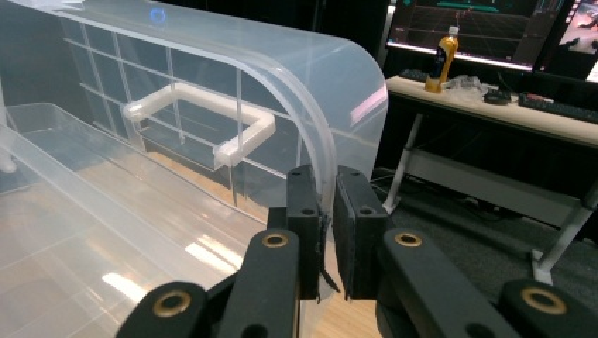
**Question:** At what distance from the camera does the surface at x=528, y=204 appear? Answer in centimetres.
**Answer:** 137.9 cm

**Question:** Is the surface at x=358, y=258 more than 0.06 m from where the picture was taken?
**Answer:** Yes

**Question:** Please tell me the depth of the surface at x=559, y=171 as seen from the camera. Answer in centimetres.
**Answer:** 154.2 cm

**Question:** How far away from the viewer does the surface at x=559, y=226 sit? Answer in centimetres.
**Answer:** 135.8 cm

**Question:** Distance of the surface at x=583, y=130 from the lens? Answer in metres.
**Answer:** 0.891 m

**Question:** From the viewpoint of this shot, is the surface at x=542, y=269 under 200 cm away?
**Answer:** Yes

